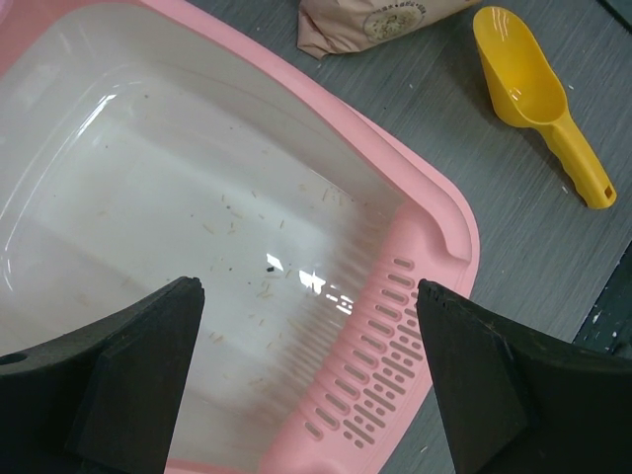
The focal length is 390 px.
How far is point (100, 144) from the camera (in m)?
0.326
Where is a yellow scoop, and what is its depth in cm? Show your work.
Location: (527, 94)
Opposite edges: (512, 126), (565, 96)
Span in pixels = sqrt((565 - 512)^2 + (126 - 96)^2) = 61 px
Real span: about 5.4 cm
Depth = focal length * real span / span in pixels = 390 * 5.4 / 61 = 34.5 cm
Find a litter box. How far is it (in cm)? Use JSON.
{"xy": [170, 152], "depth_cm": 33.6}
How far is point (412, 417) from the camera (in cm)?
28.0
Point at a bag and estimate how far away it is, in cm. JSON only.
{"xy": [337, 27], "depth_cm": 32.5}
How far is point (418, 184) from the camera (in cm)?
26.1
